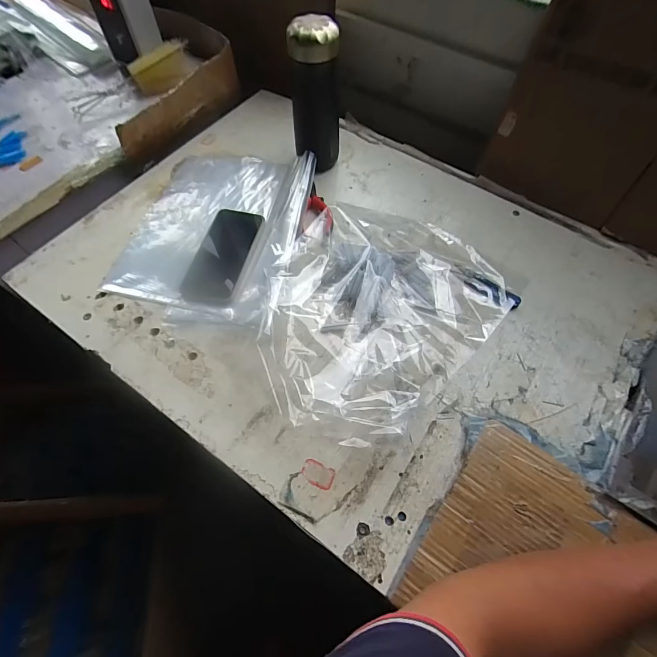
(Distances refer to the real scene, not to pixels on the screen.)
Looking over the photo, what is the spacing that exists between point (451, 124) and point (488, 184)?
0.168 meters

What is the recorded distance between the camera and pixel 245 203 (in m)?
0.610

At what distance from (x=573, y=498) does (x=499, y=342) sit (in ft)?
0.630

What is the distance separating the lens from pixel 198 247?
0.568 m

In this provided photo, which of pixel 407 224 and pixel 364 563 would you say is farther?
pixel 407 224

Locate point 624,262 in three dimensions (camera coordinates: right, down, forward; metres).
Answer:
(0.445, -0.100, 0.558)

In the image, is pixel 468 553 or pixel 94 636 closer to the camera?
pixel 468 553

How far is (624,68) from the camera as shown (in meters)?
0.501

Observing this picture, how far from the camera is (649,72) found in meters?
0.483

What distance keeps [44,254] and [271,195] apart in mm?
366

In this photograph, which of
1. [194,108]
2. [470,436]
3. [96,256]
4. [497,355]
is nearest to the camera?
[470,436]

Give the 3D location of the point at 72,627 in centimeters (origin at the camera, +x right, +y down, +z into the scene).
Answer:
(-51.7, 60.3, 75.1)

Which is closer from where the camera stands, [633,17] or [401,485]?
[401,485]

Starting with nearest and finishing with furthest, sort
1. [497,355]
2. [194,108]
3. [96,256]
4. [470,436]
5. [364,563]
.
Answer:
[364,563] < [470,436] < [497,355] < [96,256] < [194,108]

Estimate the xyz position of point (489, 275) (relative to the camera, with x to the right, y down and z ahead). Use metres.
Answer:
(0.234, -0.077, 0.541)

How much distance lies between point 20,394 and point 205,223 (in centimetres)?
74.9

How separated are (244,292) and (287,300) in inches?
2.43

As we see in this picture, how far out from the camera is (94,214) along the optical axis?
61.5 cm

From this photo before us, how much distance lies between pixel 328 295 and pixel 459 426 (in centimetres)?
23.4

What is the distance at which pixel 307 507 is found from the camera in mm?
398

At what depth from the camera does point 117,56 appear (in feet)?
2.485

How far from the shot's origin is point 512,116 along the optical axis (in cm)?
59.5

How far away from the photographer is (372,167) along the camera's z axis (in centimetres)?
66.2
